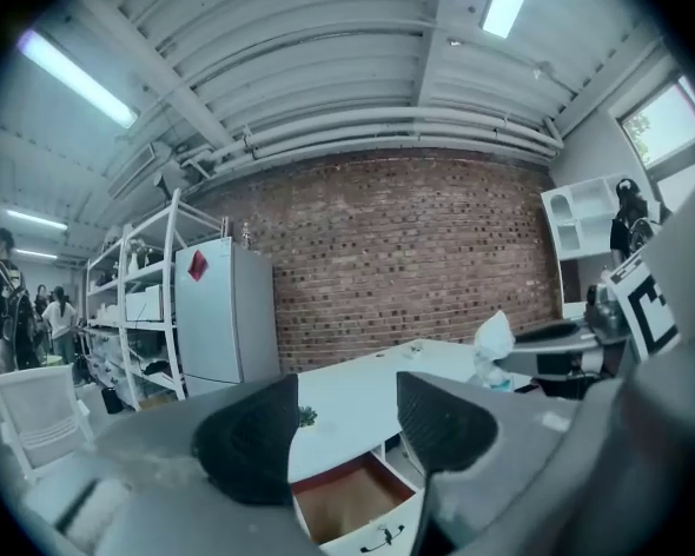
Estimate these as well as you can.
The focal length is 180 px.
What's the z-distance of the brick wall @ [422, 255] from the camera?
=> Around 1.36 m.
Which one is more distant from the lens: point [323, 198] or the fridge @ [226, 312]?
=> Point [323, 198].
distance camera point [395, 325]
=> Around 1.33 m.
Quick one: depth of point [220, 352]?
=> Around 0.82 m.
depth of point [330, 206]
=> Around 1.47 m.
For this image, determine the depth of point [370, 196].
=> Around 1.45 m.
Next, the distance between the fridge @ [226, 312] and the brick wall @ [422, 255].
=> Around 1.41 m.
Estimate the distance from the camera to point [448, 170].
=> Around 1.41 m.
